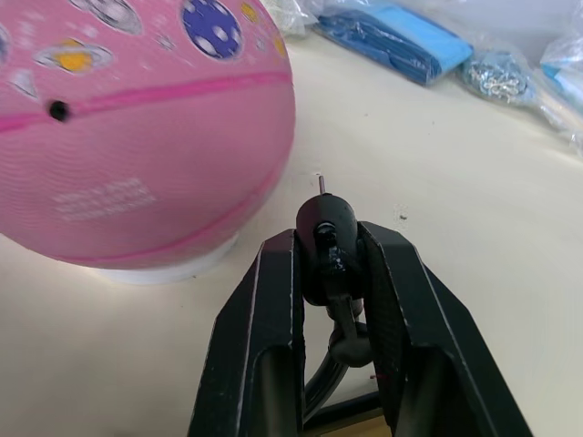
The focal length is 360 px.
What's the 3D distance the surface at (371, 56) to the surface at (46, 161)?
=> About 443 mm apart.
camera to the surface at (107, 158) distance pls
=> Roughly 108 mm from the viewpoint.
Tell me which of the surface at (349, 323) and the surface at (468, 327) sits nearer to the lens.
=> It's the surface at (468, 327).
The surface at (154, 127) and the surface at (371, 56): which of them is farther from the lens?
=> Probably the surface at (371, 56).
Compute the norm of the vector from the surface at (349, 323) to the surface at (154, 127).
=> Roughly 83 mm.
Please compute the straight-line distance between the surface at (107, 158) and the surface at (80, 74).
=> The distance is about 25 mm.
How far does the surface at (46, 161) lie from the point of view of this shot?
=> The camera is 104 mm from the surface at (46, 161).
